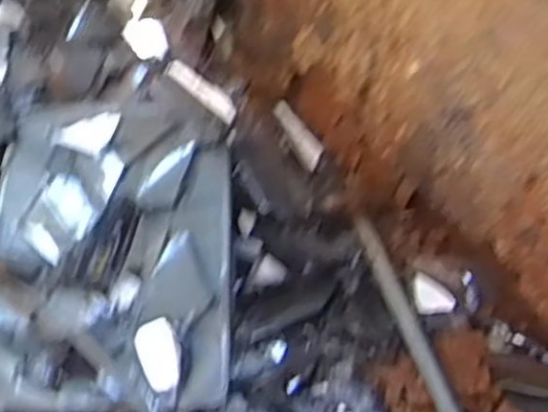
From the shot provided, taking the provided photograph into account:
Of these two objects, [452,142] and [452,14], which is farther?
[452,142]

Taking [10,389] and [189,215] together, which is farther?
[189,215]

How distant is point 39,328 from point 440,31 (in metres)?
0.377

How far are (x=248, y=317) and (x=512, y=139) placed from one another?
10.51 inches

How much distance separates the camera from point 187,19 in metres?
0.718

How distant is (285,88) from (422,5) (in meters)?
0.246

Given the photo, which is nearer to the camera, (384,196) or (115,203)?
(115,203)

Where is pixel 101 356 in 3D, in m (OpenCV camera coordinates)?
(-0.125, 0.110, 0.486)

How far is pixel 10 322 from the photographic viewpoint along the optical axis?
53.3cm

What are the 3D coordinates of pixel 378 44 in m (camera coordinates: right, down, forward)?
(0.080, -0.124, 0.529)

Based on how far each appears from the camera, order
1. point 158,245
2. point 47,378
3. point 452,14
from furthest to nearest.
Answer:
point 158,245 > point 47,378 > point 452,14

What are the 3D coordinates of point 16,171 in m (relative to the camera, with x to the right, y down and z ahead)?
(-0.233, -0.031, 0.599)

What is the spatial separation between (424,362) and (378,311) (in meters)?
0.059

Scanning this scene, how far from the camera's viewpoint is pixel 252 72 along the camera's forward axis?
72.0cm

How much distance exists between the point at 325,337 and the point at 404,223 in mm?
137

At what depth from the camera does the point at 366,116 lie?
601mm

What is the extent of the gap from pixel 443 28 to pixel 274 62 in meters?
0.251

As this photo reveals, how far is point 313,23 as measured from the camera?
600 millimetres

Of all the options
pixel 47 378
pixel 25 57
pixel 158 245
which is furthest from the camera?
pixel 25 57

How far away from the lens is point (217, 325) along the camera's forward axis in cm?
54.8

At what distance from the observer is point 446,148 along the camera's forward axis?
530 mm

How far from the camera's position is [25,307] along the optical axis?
1.787 ft

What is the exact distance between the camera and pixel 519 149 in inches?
17.98
